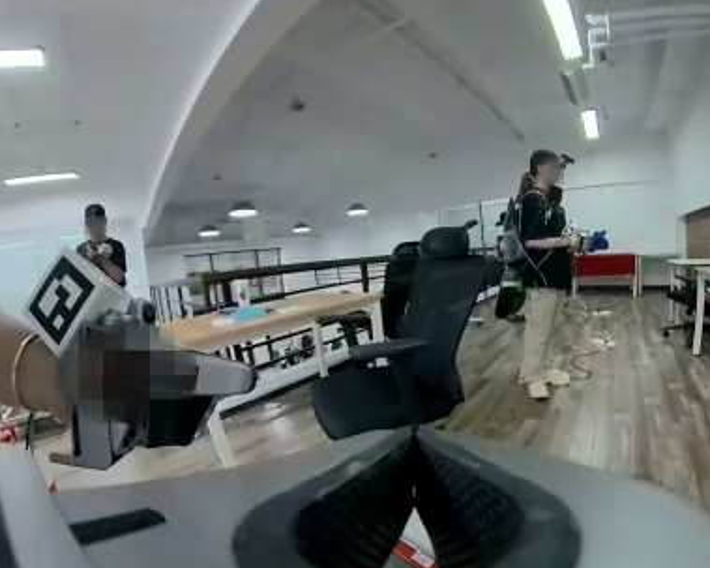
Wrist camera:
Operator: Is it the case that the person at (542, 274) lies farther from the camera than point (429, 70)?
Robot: No.
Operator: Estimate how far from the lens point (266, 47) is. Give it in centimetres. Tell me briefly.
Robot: From the lens, point (266, 47) is about 127.0 centimetres away.
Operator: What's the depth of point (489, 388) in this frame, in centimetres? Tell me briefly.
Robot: From where the picture was taken, point (489, 388) is about 177.8 centimetres away.
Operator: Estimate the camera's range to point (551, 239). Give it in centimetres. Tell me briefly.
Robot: The camera is separated from point (551, 239) by 139.7 centimetres.
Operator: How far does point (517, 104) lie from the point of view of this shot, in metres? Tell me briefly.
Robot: The distance between the lens and point (517, 104) is 3.737 metres.
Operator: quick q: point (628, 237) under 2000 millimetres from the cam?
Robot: No.
